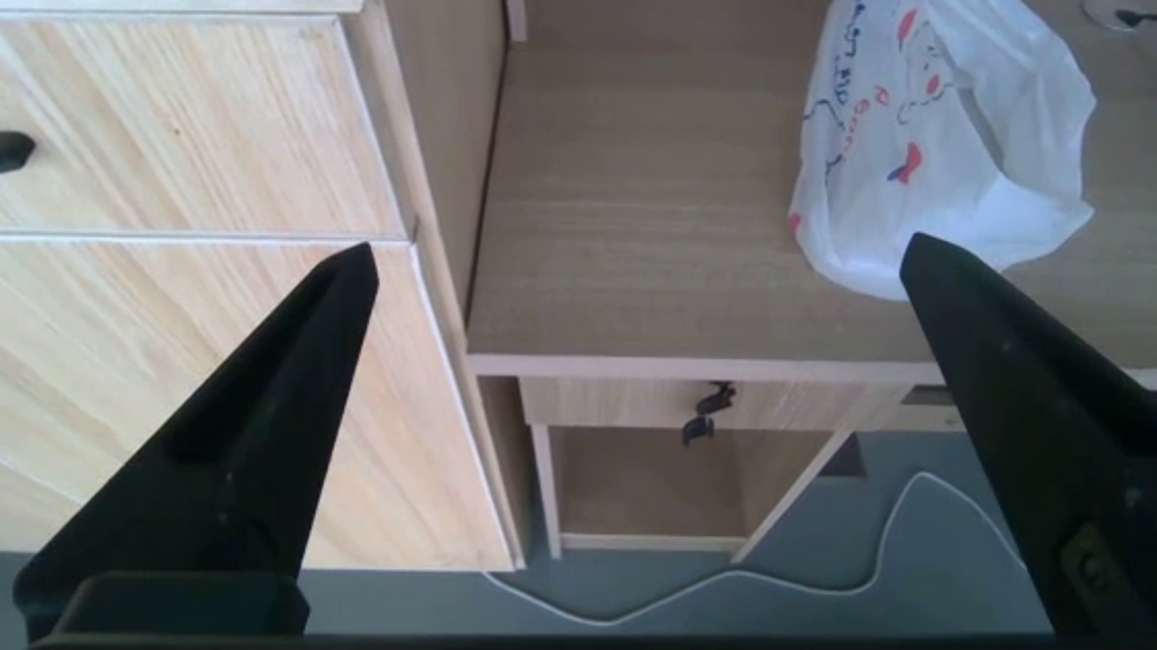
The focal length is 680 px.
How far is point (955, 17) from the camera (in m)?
0.570
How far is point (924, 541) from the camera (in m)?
1.090
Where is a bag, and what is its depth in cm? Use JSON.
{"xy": [951, 102], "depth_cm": 38.6}
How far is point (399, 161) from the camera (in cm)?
32.1
